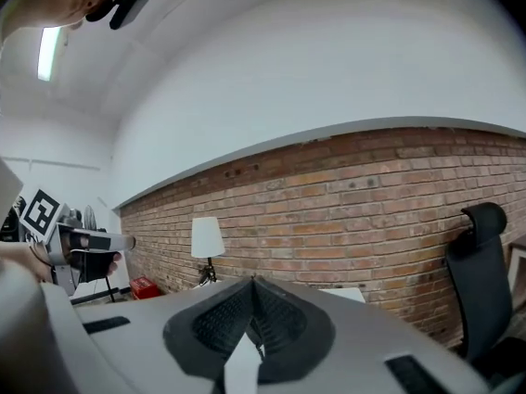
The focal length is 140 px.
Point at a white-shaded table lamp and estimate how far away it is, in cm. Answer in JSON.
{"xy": [207, 242], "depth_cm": 56.9}
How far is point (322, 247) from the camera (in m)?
0.59
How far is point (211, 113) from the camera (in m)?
0.68
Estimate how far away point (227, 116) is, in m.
0.64
